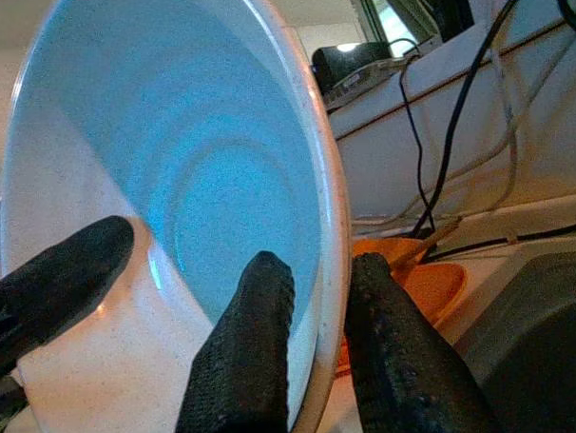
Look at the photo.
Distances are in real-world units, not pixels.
Going straight from the spot at pixel (x=45, y=72) to the spot at pixel (x=534, y=136) covers 41cm.
The estimated depth of the spot at pixel (x=573, y=3) from the camera is 31cm.
The depth of the spot at pixel (x=534, y=136) is 38cm.
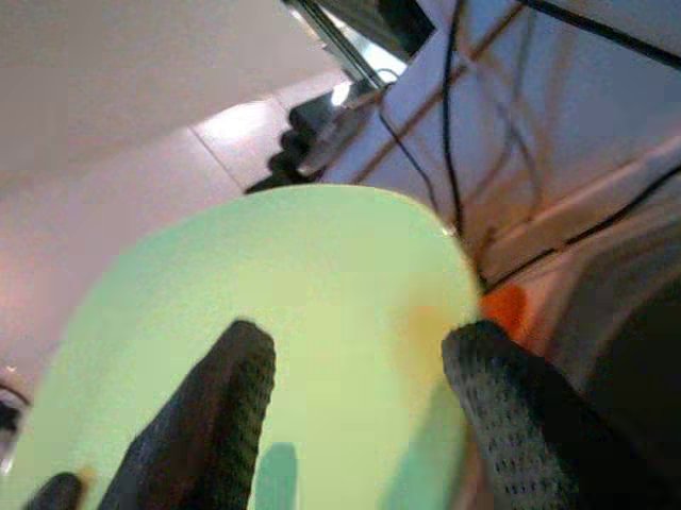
Going straight from the spot at pixel (x=452, y=268) to the spot at pixel (x=293, y=122) covers 57cm.
The estimated depth of the spot at pixel (x=293, y=122) from the camera is 66cm.
The depth of the spot at pixel (x=603, y=289) is 27cm.
